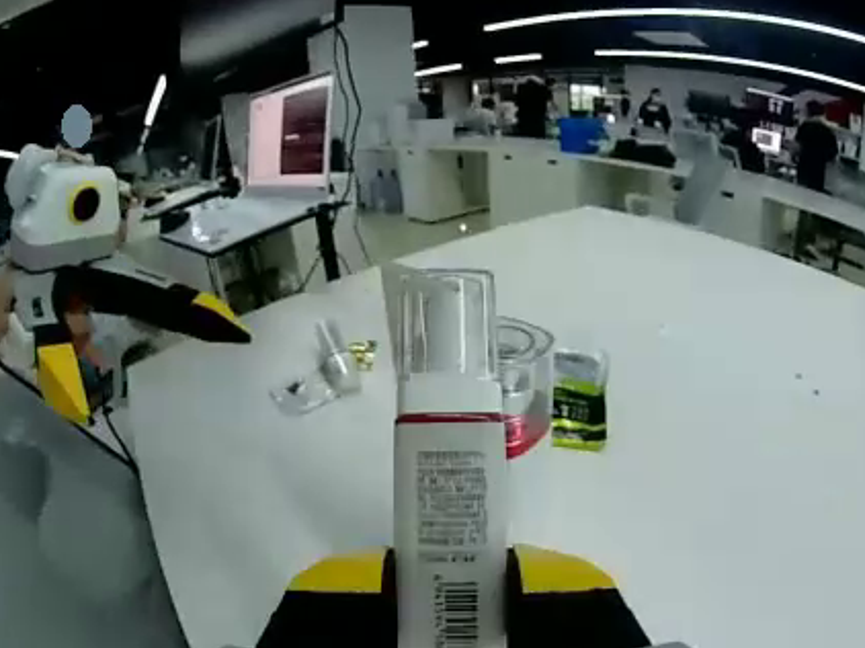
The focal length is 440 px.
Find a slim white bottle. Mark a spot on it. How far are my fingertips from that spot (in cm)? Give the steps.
Where the fingertips would meet: at (492, 535), depth ≈ 12.8 cm
Slim white bottle: at (451, 525), depth ≈ 9.9 cm
Ahead = object depth − fingertip depth = 9.9 − 12.8 = -2.9 cm
Right of the fingertips ≈ -1.2 cm
Down from the fingertips ≈ -1.5 cm
Straight-line distance = √(ahead² + right² + down²) = √((-2.9)² + (-1.2)² + (-1.5)²) = 3.5 cm
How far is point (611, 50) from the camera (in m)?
4.042
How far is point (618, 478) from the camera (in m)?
0.319
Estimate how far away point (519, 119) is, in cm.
395.7
